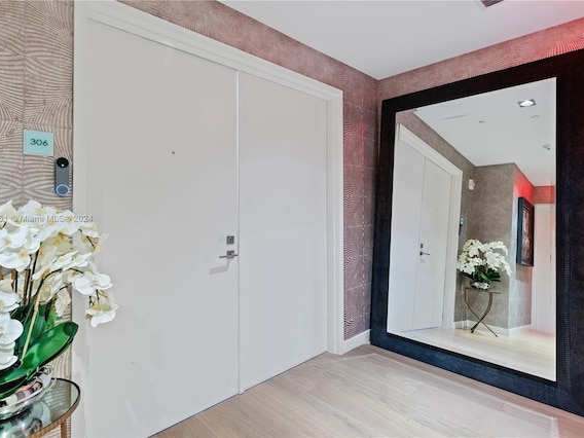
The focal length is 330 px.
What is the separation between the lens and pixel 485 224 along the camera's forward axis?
2.54 m

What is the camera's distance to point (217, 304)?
2.12 m

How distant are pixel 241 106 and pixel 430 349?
2.36m

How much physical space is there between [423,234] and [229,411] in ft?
6.64

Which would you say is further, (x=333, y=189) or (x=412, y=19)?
(x=333, y=189)

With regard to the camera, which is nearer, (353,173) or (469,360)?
(469,360)

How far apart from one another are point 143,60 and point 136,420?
1918 mm

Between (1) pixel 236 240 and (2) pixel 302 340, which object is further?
(2) pixel 302 340

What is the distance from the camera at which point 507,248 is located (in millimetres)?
2469

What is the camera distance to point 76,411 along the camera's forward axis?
1548 millimetres

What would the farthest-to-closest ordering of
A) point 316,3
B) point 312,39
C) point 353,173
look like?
1. point 353,173
2. point 312,39
3. point 316,3

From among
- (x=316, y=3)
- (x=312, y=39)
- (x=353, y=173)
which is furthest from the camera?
(x=353, y=173)

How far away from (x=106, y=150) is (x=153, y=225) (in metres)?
0.44

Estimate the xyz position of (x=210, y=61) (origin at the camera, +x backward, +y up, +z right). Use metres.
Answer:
(-2.03, 0.96, -0.50)

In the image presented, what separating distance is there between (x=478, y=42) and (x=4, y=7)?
288 centimetres

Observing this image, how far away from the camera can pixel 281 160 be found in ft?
8.13

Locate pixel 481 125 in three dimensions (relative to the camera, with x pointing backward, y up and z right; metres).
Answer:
(-2.57, 0.71, 1.45)

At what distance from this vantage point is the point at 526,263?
237 centimetres

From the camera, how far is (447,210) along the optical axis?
8.99 ft

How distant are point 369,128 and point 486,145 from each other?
1.02 metres

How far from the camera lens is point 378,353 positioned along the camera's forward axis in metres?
2.90

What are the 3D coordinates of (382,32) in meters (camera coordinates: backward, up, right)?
(-2.37, 1.32, 0.64)

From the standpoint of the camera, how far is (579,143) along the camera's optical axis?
212 centimetres
